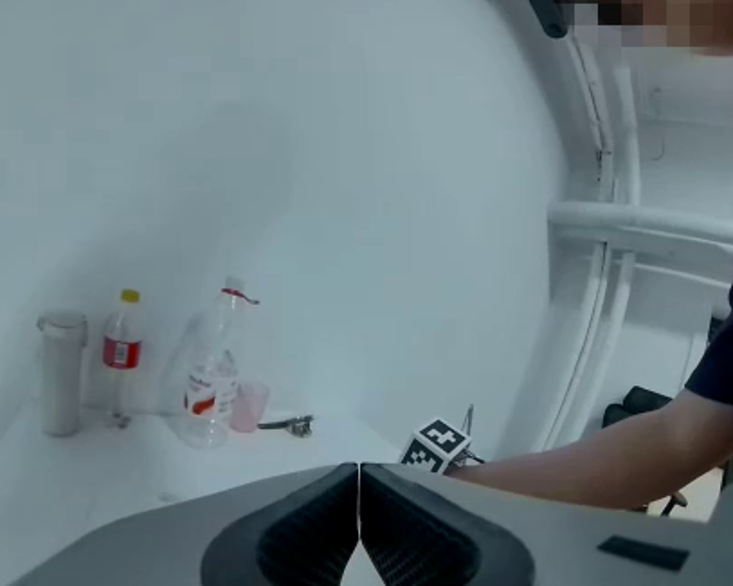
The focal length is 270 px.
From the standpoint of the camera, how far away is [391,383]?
0.872 metres

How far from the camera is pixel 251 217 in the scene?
52.2cm

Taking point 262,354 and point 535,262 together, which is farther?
point 535,262

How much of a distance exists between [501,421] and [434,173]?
1661 millimetres

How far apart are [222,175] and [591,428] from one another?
2.219 metres

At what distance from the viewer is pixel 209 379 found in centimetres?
39.5

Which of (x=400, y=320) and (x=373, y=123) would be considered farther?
(x=400, y=320)

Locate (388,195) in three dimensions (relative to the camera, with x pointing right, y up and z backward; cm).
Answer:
(6.0, 26.9, -73.9)

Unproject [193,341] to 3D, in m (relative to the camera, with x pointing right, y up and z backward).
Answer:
(-0.342, -0.089, -0.474)

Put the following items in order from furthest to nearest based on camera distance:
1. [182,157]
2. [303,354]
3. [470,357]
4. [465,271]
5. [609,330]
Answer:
[609,330] > [470,357] > [465,271] > [303,354] > [182,157]

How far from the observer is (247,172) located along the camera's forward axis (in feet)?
1.646

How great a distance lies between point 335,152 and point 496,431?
6.285ft

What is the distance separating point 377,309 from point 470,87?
94.0cm

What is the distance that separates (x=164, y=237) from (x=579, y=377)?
6.850 feet

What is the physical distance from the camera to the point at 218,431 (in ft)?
1.373

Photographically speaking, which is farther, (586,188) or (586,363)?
(586,188)

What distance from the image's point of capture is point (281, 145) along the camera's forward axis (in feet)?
1.759

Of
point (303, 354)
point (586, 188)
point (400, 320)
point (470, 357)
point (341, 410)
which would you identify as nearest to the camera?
point (303, 354)

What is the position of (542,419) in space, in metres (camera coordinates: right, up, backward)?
(1.197, -0.812, -1.515)

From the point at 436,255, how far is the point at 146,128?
2.746ft

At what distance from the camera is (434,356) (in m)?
1.001

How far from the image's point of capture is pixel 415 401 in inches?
38.29

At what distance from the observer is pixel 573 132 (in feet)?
5.820
